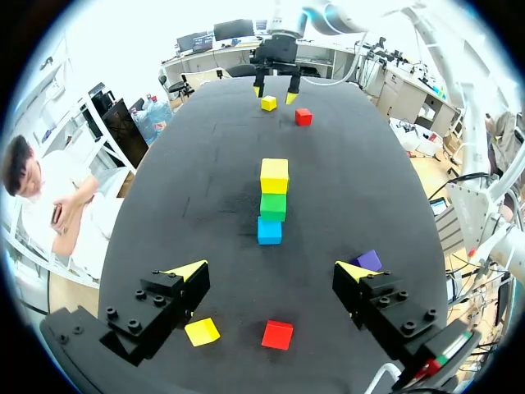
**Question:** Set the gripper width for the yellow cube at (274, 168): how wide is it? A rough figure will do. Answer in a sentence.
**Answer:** For the yellow cube at (274, 168), the width is 3 centimetres.

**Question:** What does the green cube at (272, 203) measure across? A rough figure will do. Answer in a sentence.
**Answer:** Width-wise, the green cube at (272, 203) comes in at 3 centimetres.

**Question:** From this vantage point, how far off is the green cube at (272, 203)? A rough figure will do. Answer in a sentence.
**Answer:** The range from the camera to the green cube at (272, 203) is 21 centimetres.

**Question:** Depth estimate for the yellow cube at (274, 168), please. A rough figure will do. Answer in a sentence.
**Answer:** The depth of the yellow cube at (274, 168) is 20 centimetres.

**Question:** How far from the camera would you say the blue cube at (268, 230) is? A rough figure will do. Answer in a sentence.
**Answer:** The distance from the camera to the blue cube at (268, 230) is 22 centimetres.

